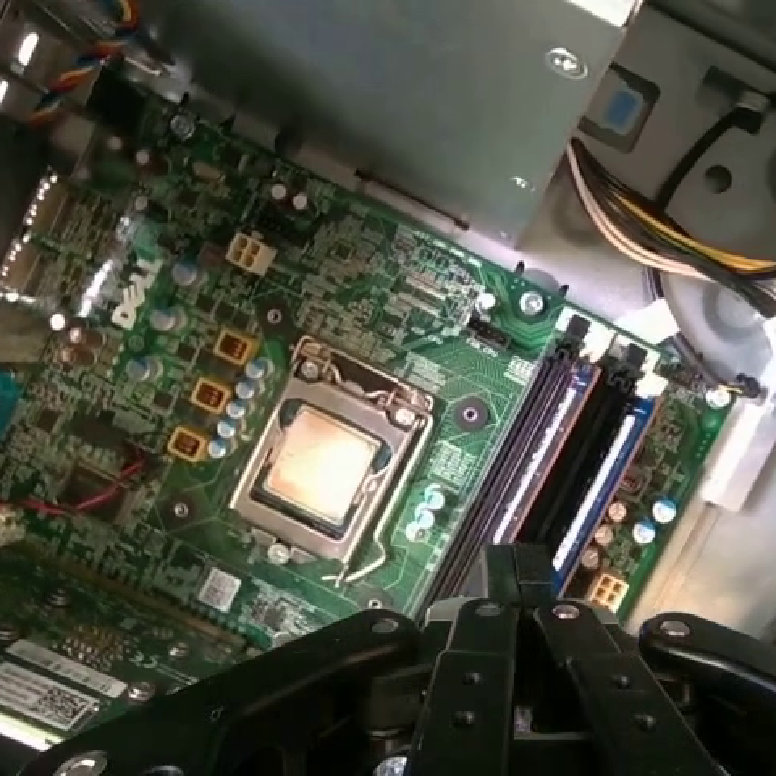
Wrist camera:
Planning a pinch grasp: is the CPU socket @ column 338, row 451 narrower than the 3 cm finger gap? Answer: No
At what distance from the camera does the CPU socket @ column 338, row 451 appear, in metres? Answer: 0.217 m
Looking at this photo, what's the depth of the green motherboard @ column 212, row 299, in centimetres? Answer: 21.8 cm
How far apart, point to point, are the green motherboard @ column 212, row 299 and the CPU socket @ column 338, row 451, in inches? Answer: 2.7 in
